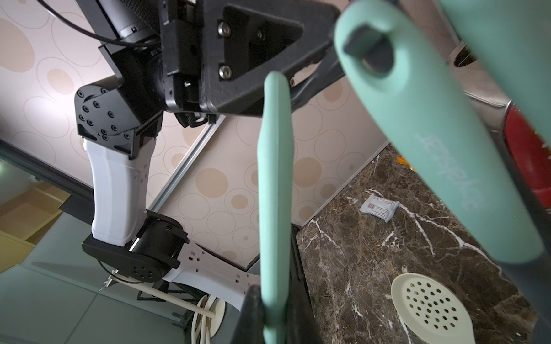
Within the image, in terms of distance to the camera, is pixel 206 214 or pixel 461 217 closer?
pixel 461 217

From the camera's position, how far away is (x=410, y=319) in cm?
33.0

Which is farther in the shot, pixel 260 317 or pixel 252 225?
pixel 252 225

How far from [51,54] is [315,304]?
33.77 inches

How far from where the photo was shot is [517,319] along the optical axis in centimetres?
26.5

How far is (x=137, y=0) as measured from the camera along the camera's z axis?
6.33 inches

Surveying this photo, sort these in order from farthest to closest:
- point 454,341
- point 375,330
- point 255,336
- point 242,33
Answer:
point 375,330 → point 454,341 → point 242,33 → point 255,336

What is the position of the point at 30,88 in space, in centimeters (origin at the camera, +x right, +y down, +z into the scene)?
(-62.5, -19.9, 53.8)

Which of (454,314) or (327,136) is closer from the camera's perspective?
(454,314)

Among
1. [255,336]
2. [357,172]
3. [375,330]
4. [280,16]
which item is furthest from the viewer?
[357,172]

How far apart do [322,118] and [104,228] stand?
1.844ft

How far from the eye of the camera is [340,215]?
0.61 meters

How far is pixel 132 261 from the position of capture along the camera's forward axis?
1.090 feet

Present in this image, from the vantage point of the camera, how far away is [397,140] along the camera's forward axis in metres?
0.07

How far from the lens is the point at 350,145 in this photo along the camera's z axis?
68.2 cm

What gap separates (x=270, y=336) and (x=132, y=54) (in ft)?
0.78

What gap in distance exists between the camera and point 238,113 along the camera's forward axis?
13.5 centimetres

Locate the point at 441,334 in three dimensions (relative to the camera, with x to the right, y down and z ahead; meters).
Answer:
(0.243, 0.222, 0.304)

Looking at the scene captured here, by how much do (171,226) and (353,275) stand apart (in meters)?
0.40

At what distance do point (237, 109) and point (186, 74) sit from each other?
4.0cm

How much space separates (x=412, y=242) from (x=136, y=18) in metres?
0.52

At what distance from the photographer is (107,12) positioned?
0.17m

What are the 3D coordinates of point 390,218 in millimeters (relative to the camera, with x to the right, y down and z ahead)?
(262, 98, 478)
